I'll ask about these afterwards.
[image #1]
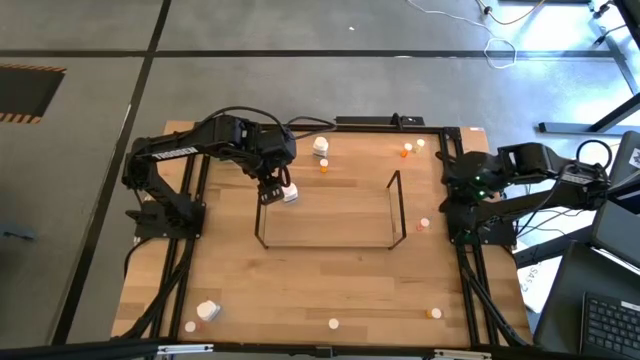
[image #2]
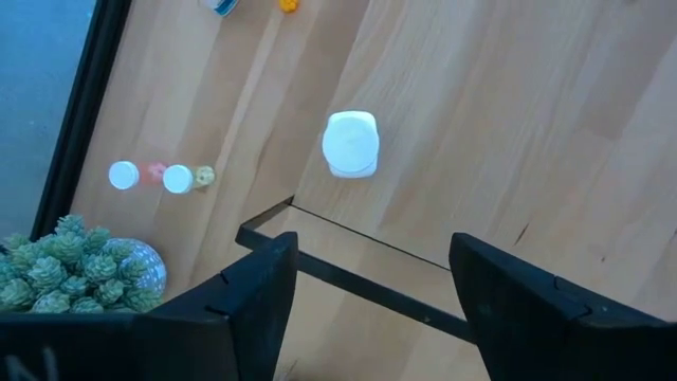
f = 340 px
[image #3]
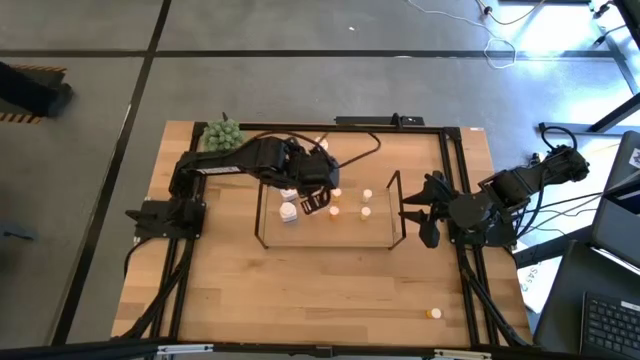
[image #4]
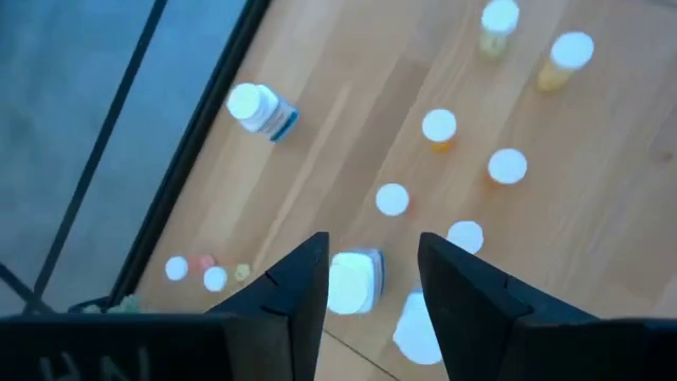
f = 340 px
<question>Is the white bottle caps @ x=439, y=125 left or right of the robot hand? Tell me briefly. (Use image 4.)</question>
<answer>Compared with the jaws, the white bottle caps @ x=439, y=125 is off to the right.</answer>
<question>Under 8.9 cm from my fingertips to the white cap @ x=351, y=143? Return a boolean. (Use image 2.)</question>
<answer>false</answer>
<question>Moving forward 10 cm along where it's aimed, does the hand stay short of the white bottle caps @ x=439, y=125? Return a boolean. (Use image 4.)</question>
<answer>true</answer>
